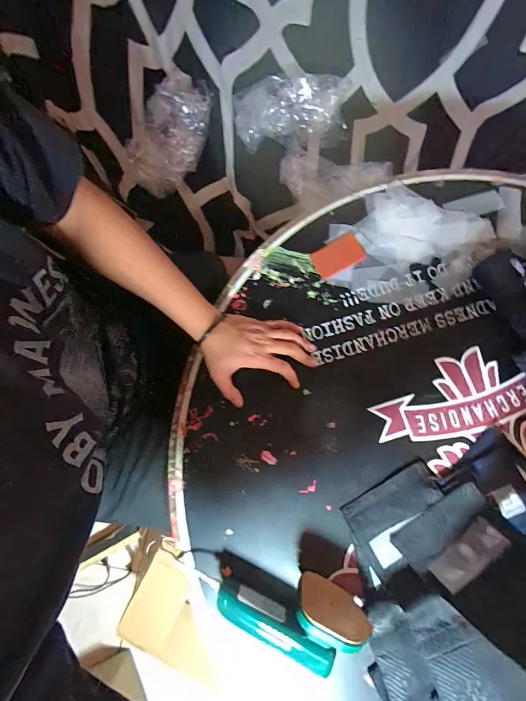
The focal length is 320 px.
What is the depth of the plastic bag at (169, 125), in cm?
90.8
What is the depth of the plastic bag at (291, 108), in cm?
87.3
